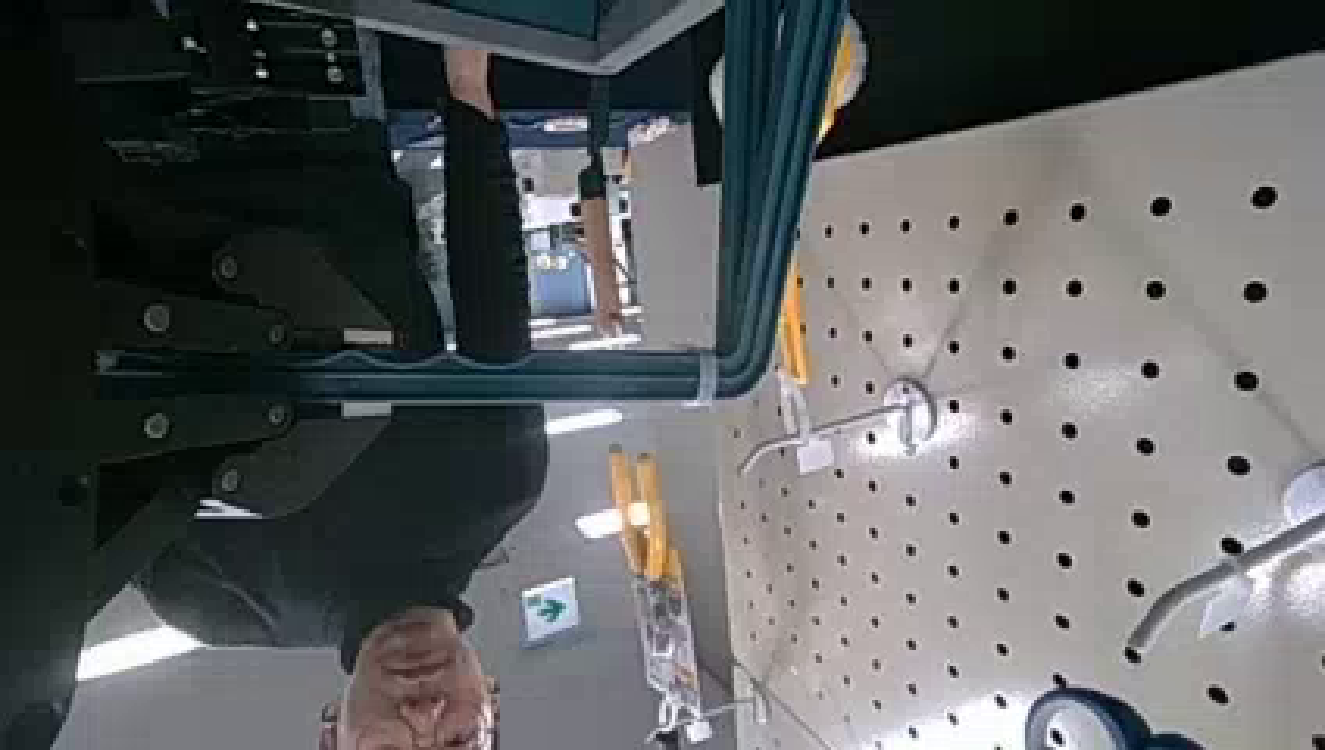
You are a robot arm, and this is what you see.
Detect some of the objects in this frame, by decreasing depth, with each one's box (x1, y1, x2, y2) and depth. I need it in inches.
- green exit sign: [522, 578, 581, 647]; 129.3 in
- metal pegboard hook: [738, 378, 938, 475]; 13.6 in
- white pegboard: [722, 56, 1325, 750]; 9.8 in
- metal pegboard hook: [1128, 462, 1325, 653]; 6.5 in

